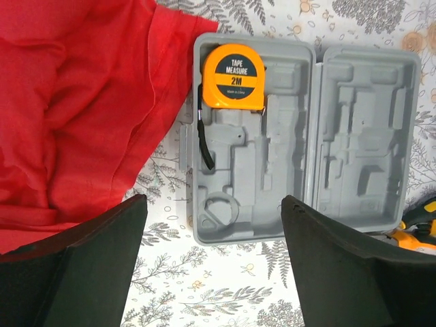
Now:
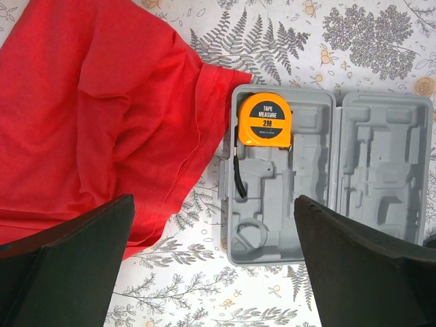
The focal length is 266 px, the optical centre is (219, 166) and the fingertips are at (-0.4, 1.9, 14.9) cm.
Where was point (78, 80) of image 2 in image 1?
out of view
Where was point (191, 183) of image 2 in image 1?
[147, 153]
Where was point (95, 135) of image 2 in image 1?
[20, 95]
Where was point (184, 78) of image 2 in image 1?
[133, 23]
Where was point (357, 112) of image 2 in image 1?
[339, 70]
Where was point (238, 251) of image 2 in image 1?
[207, 229]
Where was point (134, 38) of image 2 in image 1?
out of view
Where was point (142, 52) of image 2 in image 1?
out of view
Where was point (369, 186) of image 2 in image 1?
[350, 154]
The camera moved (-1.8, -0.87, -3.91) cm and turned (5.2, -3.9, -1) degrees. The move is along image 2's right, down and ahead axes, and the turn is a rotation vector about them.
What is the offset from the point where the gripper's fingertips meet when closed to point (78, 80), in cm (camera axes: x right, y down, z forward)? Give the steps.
Same point in image 1: out of view, so can't triangulate
Depth ≈ 25.6 cm
Right of the camera ≈ -13.7 cm
Down from the camera ≈ -8.5 cm
From the fingertips = (right, down, depth) - fingertips = (-13.7, -8.5, 25.6) - (-0.4, 1.9, 14.9) = (-13.3, -10.4, 10.7) cm
Between the fingers? no
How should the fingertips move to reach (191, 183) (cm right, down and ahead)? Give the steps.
Same point in image 1: (147, 153)
Lens distortion: small
Corrected for the turn = (147, 153) rotated by (-5.2, 3.9, 1) degrees = (166, 176)
Disparity in x = 166 - 191 = -25 px
Pixels from centre = 166 - 219 = -53 px
Depth = (focal length * move right - pixels from centre * move ahead) / disparity = (266 * (-1.8) - (-53) * (-3.91)) / (-25) = (-478.8 - 207.23) / (-25) = -686.03 / (-25) = 27.4 cm
Right of the camera = (x - centre x) * depth / focal length = (191 - 219) * 27.4 / 266 = -2.9 cm
Down from the camera = (y - centre y) * depth / focal length = (183 - 166) * 27.4 / 266 = 1.8 cm
From the fingertips = (right, down, depth) - fingertips = (-2.9, 1.8, 27.4) - (-0.4, 1.9, 14.9) = (-2.5, -0.1, 12.5) cm
Between the fingers? no
